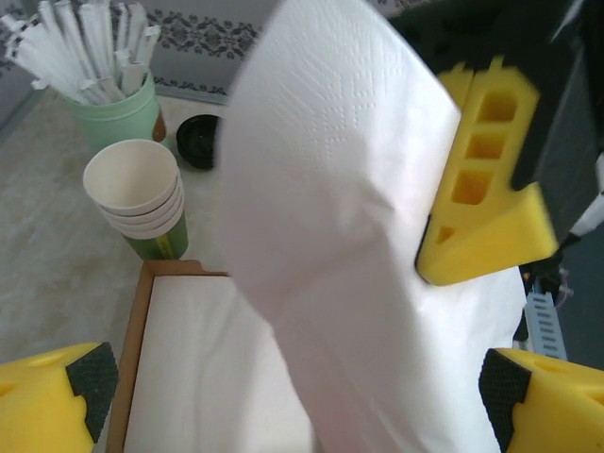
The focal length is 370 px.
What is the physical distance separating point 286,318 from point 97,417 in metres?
0.078

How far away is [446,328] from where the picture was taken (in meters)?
0.125

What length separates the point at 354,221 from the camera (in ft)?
0.365

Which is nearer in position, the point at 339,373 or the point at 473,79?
the point at 473,79

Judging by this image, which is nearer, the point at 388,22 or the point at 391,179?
the point at 391,179

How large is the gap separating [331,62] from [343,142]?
0.021 m

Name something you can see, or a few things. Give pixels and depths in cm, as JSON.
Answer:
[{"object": "napkin box", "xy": [142, 311], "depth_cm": 42.7}]

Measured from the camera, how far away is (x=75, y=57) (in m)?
0.434

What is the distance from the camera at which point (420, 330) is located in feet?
0.392

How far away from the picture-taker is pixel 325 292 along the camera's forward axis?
0.133 metres

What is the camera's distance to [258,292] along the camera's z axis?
0.152m

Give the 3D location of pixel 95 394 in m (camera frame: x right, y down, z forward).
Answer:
(-0.047, 0.039, 0.087)

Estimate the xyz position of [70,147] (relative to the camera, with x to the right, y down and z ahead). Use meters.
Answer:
(-0.353, -0.128, 0.576)

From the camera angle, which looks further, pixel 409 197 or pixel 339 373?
pixel 339 373

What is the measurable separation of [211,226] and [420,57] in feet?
1.388

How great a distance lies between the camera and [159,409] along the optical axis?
39.3cm

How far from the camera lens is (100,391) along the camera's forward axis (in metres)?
0.089

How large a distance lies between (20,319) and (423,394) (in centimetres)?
47.9
